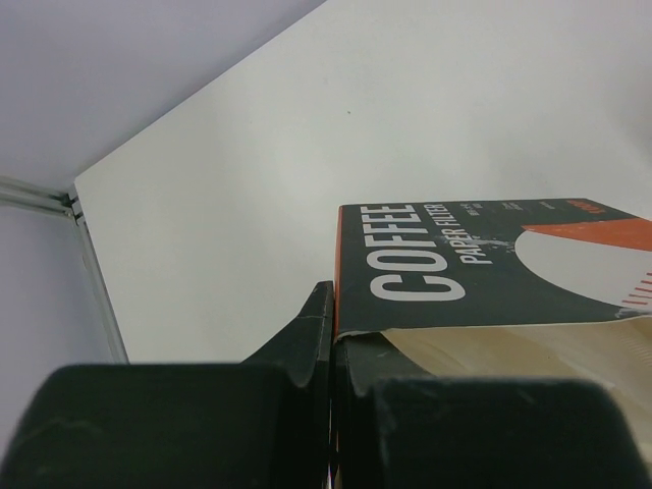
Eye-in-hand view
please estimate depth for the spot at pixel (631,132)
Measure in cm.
40.3 cm
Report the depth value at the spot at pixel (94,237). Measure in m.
0.610 m
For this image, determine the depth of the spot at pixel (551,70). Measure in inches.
17.1 in
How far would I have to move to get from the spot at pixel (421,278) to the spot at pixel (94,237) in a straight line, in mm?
628 mm
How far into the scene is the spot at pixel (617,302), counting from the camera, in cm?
10.7 cm
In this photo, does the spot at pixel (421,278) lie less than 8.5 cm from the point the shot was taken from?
nope
